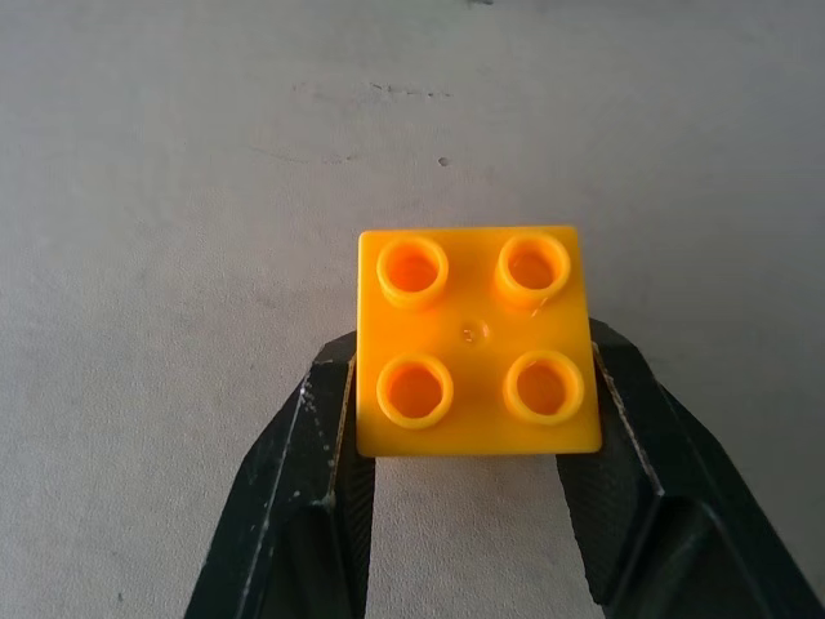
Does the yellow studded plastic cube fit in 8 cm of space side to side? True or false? True
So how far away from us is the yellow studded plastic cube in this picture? 7.3 cm
